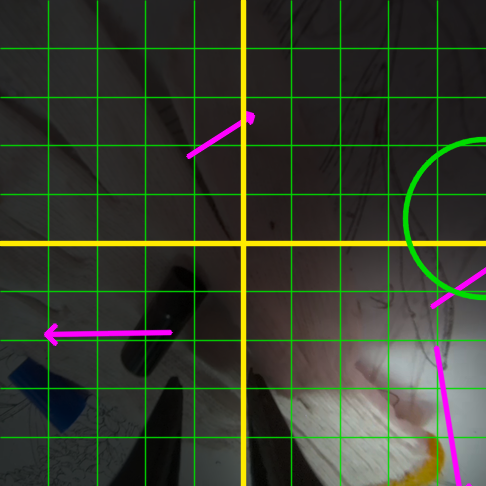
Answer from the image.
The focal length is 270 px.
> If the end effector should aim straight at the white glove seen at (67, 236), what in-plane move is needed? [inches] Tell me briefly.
Approximately 2.1 inches left and 1.7 inches up.
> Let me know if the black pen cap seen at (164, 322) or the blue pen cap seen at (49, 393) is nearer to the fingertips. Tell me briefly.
The black pen cap, it's closer.
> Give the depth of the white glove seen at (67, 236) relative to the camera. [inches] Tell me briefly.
3.9 inches from the camera.
